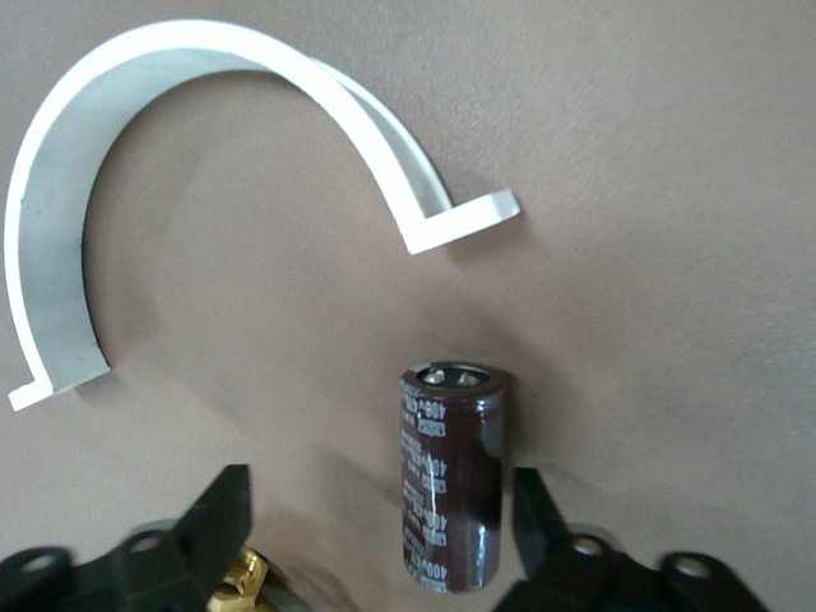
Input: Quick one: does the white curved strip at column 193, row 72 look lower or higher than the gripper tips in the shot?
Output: In the shot, the white curved strip at column 193, row 72 appears higher than the gripper tips.
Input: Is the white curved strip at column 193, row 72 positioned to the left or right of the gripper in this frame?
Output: Left, judging by the image.
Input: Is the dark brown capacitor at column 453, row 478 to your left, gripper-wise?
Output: No
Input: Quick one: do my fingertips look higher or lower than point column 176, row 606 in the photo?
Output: The fingertips are higher in the photo.
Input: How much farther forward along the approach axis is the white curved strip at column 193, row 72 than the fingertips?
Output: 6 mm or so.
